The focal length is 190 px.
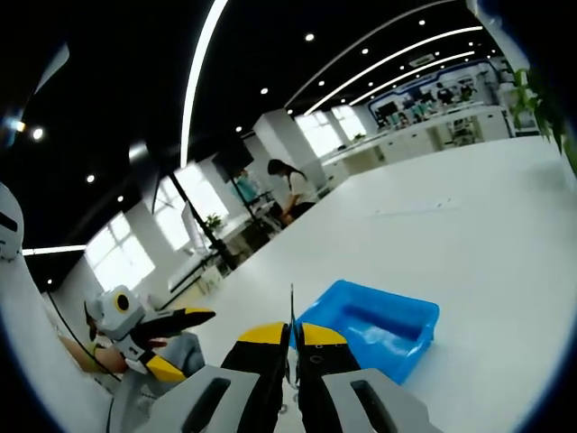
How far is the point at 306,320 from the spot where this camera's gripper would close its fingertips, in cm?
14.0

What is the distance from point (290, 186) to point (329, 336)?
6.957 ft

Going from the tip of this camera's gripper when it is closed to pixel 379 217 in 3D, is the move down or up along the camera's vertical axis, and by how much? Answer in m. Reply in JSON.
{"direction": "up", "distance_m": 0.099}

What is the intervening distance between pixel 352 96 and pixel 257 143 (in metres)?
3.436

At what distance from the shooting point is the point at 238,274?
2.286 ft

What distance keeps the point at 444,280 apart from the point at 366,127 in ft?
20.877

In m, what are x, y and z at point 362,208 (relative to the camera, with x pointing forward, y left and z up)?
(0.612, -0.243, 0.076)

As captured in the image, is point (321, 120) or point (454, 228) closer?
point (454, 228)

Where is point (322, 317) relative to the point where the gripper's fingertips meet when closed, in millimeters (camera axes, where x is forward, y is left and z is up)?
(135, -42, -66)

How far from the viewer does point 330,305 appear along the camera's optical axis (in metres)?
0.268

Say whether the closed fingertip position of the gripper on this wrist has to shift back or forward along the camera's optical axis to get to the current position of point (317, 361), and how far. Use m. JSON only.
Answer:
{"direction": "back", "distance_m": 0.062}

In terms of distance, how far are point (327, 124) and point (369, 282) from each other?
5982 mm

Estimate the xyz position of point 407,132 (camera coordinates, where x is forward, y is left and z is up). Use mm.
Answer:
(1912, -1536, 1305)

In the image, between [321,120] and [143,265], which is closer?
[143,265]

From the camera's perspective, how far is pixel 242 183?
184.2 cm

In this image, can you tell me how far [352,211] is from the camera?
64.0 cm

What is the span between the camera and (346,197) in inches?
32.48

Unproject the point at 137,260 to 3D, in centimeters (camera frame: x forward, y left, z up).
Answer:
(317.5, 341.5, -64.6)

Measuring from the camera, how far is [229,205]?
4.407 meters

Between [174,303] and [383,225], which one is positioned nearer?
[383,225]

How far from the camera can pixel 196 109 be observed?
2.389 m

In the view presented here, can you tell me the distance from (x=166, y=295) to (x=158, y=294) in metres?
0.204

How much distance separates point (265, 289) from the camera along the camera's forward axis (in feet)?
1.609

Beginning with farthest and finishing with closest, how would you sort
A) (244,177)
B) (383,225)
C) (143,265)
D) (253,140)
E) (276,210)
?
(253,140) → (143,265) → (276,210) → (244,177) → (383,225)

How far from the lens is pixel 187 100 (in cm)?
167.2

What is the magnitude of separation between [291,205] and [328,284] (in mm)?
1900

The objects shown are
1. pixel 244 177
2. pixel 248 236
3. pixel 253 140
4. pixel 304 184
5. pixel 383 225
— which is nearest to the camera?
pixel 383 225
